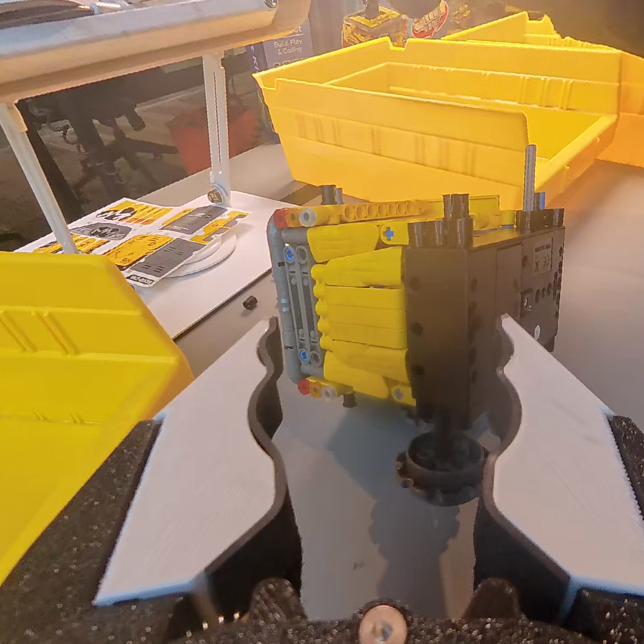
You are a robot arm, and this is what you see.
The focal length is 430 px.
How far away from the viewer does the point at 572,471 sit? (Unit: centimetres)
~6.9 centimetres.
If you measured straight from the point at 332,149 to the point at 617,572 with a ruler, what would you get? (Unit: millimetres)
~437 millimetres.
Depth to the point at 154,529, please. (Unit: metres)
~0.071 metres.
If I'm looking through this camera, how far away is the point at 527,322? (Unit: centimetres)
~16.4 centimetres.
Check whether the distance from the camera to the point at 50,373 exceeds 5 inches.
Yep.
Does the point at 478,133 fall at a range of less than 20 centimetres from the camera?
Nope.
